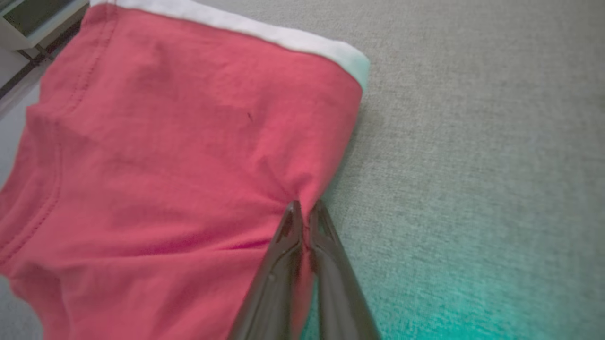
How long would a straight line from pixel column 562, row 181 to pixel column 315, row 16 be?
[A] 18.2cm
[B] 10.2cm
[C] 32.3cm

A

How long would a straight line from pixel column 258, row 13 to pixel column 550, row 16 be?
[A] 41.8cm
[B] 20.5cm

B

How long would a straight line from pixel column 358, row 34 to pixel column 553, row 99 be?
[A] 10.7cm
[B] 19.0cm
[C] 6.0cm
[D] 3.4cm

A

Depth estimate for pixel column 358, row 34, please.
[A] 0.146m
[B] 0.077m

A

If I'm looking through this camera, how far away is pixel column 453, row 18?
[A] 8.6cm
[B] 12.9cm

B

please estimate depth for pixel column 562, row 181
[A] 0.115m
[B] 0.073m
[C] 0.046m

B

